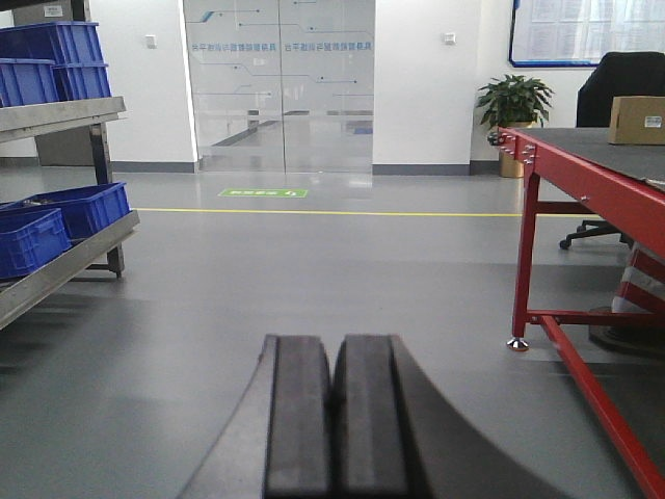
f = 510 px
Along the viewing direction, how far away is the red-framed table near 582,165? 1.37 metres
Along the viewing direction, how far away is the spot at pixel 242,368? 1.82 metres
Along the viewing direction, how far away is the brown cardboard package near 636,119? 1.68 metres
Along the viewing direction, how far away is the spot at pixel 336,375? 0.10 metres
Along the viewing direction, how far away is the spot at pixel 158,265? 2.81 metres
